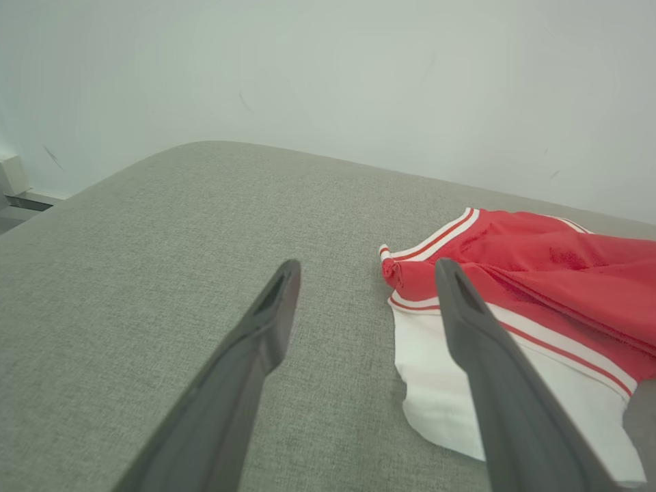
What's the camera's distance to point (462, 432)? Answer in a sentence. Point (462, 432) sits about 15.9 centimeters away.
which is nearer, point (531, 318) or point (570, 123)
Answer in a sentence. Point (531, 318) is nearer.
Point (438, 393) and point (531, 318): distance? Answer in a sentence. That's roughly 10.3 centimeters.
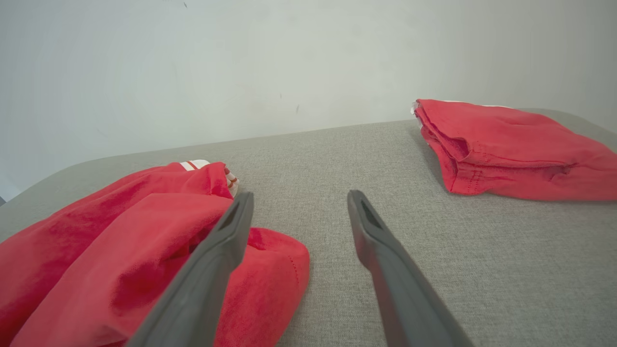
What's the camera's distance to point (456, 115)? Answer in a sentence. Point (456, 115) sits about 26.2 centimeters away.
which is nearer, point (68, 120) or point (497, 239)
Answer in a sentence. Point (497, 239) is nearer.
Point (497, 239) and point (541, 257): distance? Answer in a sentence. That's roughly 2.8 centimeters.
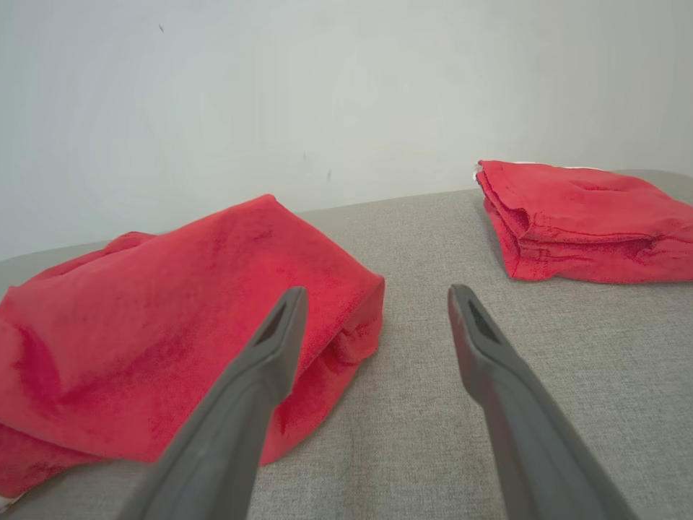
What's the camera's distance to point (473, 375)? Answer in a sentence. Point (473, 375) sits about 8.2 centimeters away.
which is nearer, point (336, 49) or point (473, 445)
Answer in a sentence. Point (473, 445) is nearer.
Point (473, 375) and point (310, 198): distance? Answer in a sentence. That's roughly 58.1 centimeters.
